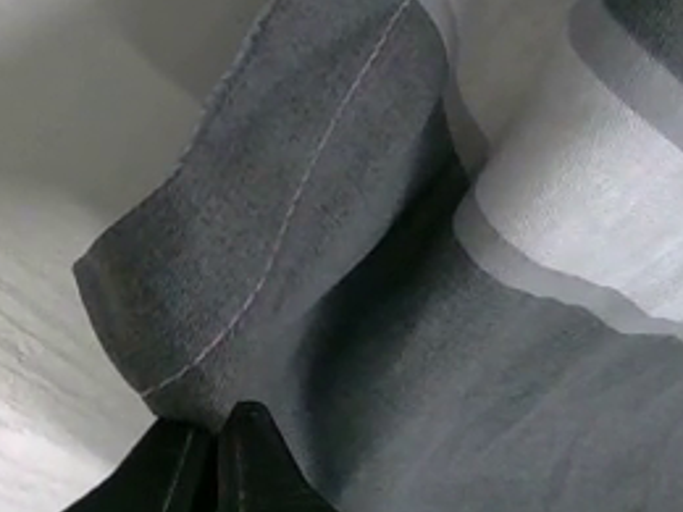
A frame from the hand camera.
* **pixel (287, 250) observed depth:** 0.160 m.
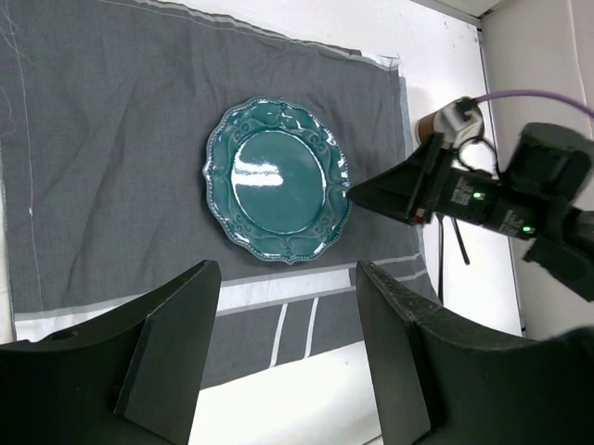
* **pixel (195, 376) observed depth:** 0.116 m.
